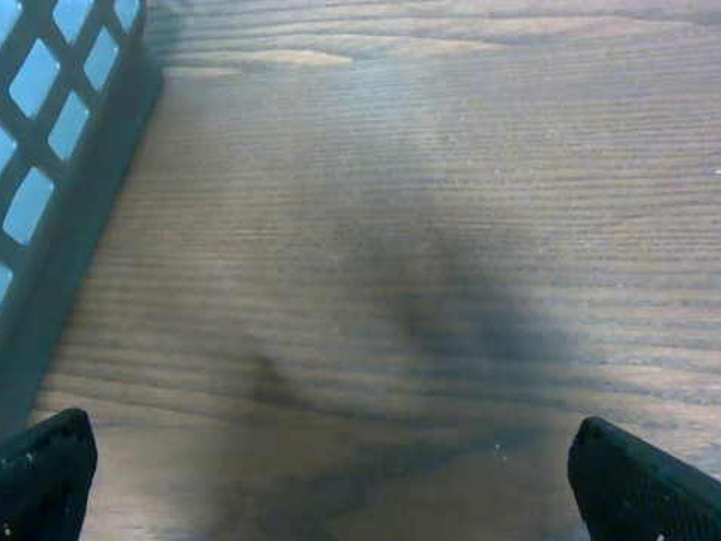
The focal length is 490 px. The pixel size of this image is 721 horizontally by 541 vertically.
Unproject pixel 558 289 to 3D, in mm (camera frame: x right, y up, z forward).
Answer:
(72, -7, 182)

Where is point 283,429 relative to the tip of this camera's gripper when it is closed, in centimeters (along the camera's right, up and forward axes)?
(-2.0, -2.1, 7.4)

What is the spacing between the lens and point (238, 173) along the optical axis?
222 mm

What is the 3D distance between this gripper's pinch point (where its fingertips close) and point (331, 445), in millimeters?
74

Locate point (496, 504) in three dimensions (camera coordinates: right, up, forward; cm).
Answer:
(4.2, -7.2, 15.2)

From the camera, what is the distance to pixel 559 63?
9.17 inches

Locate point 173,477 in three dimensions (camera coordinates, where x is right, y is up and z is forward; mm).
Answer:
(-65, -72, 164)

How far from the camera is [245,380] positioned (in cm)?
17.7

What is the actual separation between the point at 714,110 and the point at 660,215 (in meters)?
0.061

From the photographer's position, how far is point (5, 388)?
164 millimetres

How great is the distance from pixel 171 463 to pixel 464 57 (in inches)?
8.69

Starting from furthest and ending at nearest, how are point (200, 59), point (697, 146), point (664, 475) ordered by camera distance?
point (200, 59)
point (697, 146)
point (664, 475)

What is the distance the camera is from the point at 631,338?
0.172 m

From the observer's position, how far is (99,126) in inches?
7.67

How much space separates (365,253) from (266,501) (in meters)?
0.097

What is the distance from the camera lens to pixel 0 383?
16.0cm

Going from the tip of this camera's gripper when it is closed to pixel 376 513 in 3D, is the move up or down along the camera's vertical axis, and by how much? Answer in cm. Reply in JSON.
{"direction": "down", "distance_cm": 4.3}

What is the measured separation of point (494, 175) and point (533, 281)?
51 mm

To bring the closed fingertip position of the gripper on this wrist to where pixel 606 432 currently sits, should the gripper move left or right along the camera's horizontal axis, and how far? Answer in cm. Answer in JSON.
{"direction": "right", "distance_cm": 5.0}

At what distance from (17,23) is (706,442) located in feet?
0.823

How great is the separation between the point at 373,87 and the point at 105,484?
0.670 feet

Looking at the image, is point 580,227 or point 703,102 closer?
point 580,227

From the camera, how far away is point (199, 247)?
20.6 cm

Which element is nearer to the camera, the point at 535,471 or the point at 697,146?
the point at 535,471

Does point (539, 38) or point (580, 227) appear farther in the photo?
point (539, 38)

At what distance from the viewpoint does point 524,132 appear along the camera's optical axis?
21.7 cm

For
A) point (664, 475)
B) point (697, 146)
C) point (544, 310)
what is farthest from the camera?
point (697, 146)
